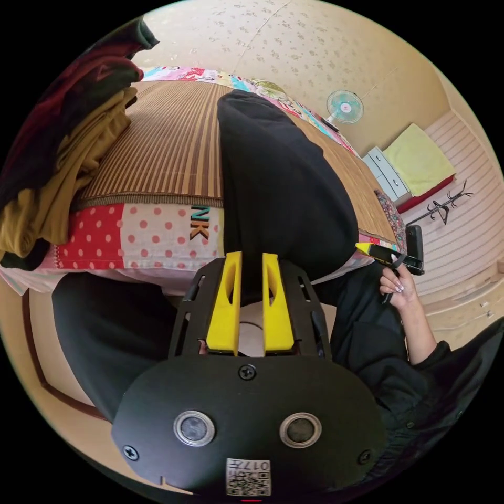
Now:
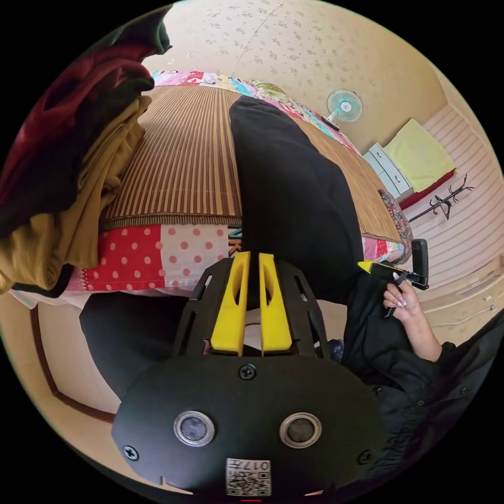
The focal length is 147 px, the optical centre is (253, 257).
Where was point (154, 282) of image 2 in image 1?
[114, 262]
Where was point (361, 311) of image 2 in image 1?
[351, 313]
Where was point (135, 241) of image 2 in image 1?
[101, 219]
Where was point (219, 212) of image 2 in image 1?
[184, 192]
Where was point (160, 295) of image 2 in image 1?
[122, 278]
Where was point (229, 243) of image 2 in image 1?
[192, 225]
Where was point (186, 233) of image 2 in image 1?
[147, 213]
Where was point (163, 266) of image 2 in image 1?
[122, 245]
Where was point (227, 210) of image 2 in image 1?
[193, 190]
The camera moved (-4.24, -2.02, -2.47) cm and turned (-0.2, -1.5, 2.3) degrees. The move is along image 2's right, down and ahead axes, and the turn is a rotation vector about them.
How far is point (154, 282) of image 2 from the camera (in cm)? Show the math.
Match in image 1: (114, 262)
Lens distortion: too large to triangulate
Depth by eye ≈ 16.7 cm
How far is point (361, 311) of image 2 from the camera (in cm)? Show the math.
Match in image 1: (351, 313)
Lens distortion: too large to triangulate
Depth by eye ≈ 41.8 cm
